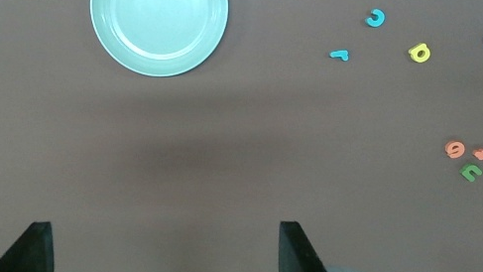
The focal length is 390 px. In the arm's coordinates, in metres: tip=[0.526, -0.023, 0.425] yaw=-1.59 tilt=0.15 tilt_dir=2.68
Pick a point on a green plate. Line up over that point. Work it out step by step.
Green plate: pixel (159, 6)
Going straight down, the gripper lands at: (203, 61)
Offset right in the picture ≈ -0.064 m
Offset up in the picture ≈ 0.084 m
Picture right, in the arm's axes = (cos(yaw), sin(yaw)) = (cos(-1.59), sin(-1.59)) = (-0.019, -1.000)
Picture up, in the arm's axes = (-sin(yaw), cos(yaw)) = (1.000, -0.019)
Move = offset right × picture right + offset up × picture up = -0.064 × (-0.019, -1.000) + 0.084 × (1.000, -0.019) = (0.085, 0.062) m
Goal = tip + move = (0.526, -0.023) + (0.085, 0.062) = (0.611, 0.039) m
Length of the move = √(0.085² + 0.062²) = 0.105 m
Lined up before the move (within 0.02 m)? 0.105 ≥ 0.02, so no
